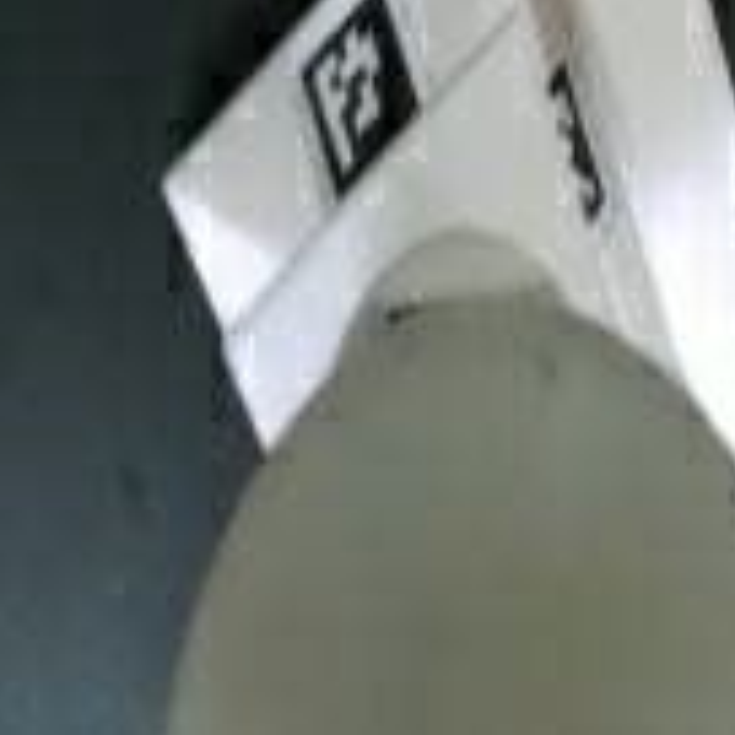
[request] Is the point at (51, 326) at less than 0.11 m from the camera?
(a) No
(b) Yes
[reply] (a) No
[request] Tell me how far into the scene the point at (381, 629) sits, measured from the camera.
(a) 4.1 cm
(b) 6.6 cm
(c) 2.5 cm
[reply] (b) 6.6 cm
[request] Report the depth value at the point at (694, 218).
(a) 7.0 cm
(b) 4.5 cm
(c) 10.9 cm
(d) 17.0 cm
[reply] (d) 17.0 cm
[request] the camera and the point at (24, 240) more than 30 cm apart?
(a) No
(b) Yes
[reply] (a) No
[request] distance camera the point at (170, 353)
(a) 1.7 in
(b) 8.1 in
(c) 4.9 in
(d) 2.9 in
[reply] (b) 8.1 in
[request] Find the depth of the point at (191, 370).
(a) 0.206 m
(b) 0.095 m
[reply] (a) 0.206 m
